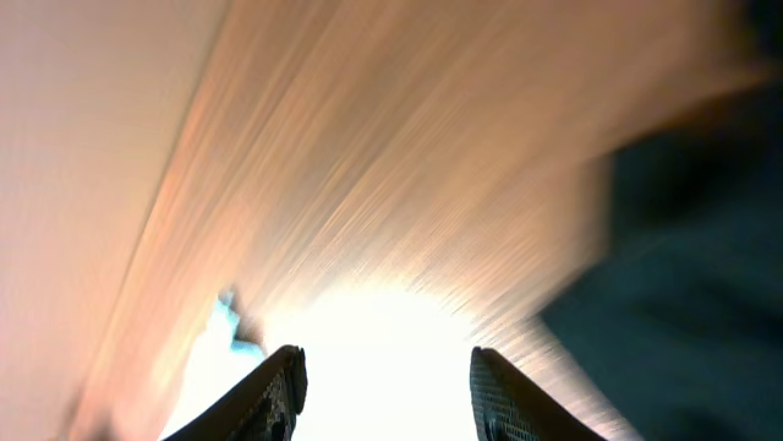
For alignment with the dark garment at (664, 320), would you move the gripper left or right? Format: JSON
=> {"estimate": "right"}
From the fingertips, how far forward (along the gripper axis) is the dark garment at (664, 320), in inches? Format: JSON
=> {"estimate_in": 3.5}
